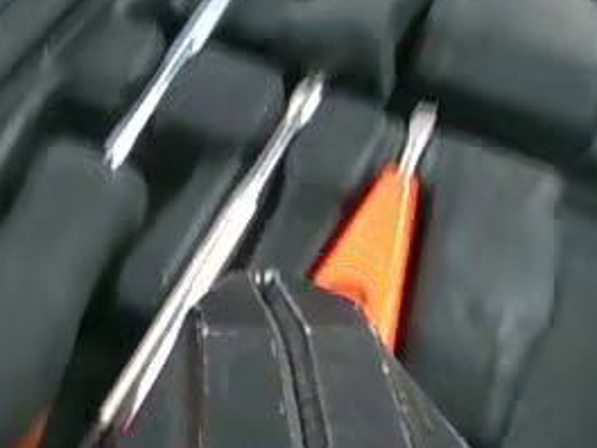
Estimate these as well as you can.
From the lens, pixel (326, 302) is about 88 mm away.
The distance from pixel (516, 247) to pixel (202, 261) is 48 mm.
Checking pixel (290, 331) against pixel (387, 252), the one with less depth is pixel (290, 331).
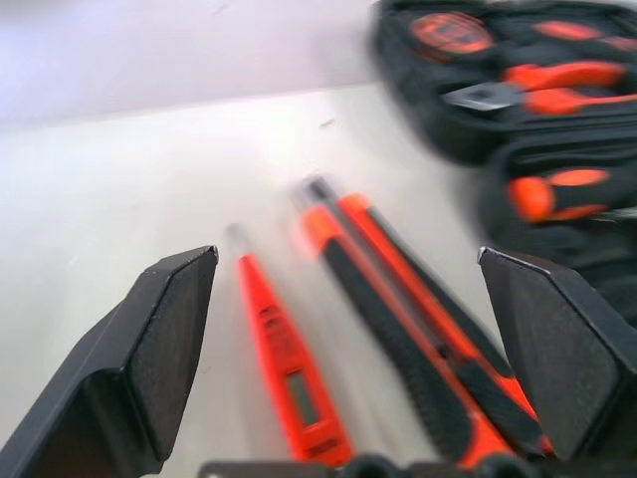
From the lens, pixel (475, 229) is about 179 mm away.
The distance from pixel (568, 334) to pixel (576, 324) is 3 mm.
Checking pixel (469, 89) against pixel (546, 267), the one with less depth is pixel (546, 267).
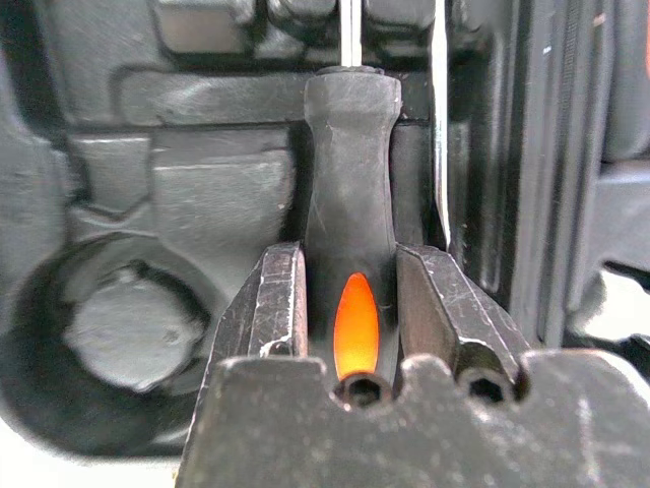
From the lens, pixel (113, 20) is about 92 mm away.
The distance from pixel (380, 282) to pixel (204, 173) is 49 mm.
